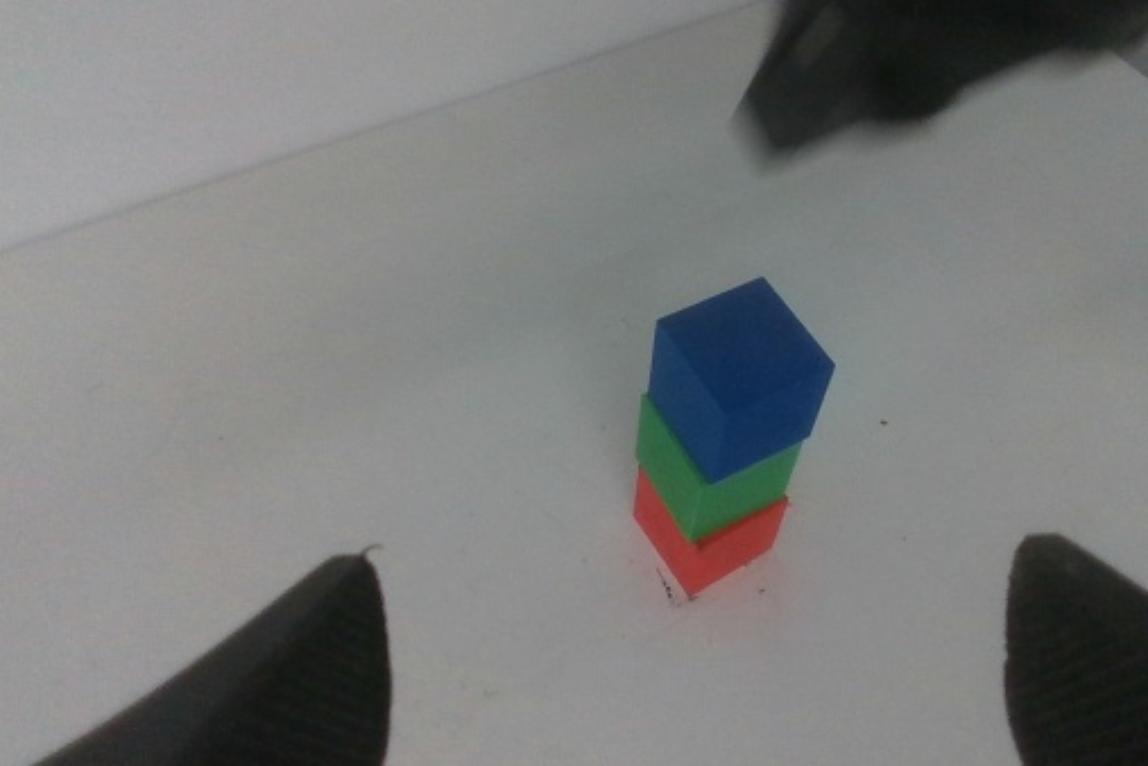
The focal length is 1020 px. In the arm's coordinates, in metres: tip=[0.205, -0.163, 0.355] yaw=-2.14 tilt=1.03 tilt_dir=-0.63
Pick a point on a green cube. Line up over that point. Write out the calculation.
Green cube: pixel (705, 504)
Spot straight below the gripper: below the picture
Offset right in the picture ≈ 0.033 m
Offset up in the picture ≈ 0.155 m
Picture right, in the arm's axes = (cos(yaw), sin(yaw)) = (cos(-2.14), sin(-2.14)) = (-0.539, -0.842)
Picture up, in the arm's axes = (-sin(yaw), cos(yaw)) = (0.842, -0.539)
Move = offset right * picture right + offset up * picture up = 0.033 * (-0.539, -0.842) + 0.155 * (0.842, -0.539) = (0.113, -0.111) m
Goal = tip + move = (0.205, -0.163) + (0.113, -0.111) = (0.318, -0.274) m
Distance to move = sqrt(0.113^2 + (-0.111)^2) = 0.158 m
Lined up before the move (within 0.02 m)? 0.158 >= 0.02, so no
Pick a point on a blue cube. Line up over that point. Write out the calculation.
Blue cube: pixel (741, 372)
Spot straight below the gripper: below the picture
Offset right in the picture ≈ 0.041 m
Offset up in the picture ≈ 0.173 m
Picture right, in the arm's axes = (cos(yaw), sin(yaw)) = (cos(-2.14), sin(-2.14)) = (-0.539, -0.842)
Picture up, in the arm's axes = (-sin(yaw), cos(yaw)) = (0.842, -0.539)
Move = offset right * picture right + offset up * picture up = 0.041 * (-0.539, -0.842) + 0.173 * (0.842, -0.539) = (0.124, -0.128) m
Goal = tip + move = (0.205, -0.163) + (0.124, -0.128) = (0.329, -0.291) m
Distance to move = sqrt(0.124^2 + (-0.128)^2) = 0.178 m
Lined up before the move (within 0.02 m)? 0.178 >= 0.02, so no
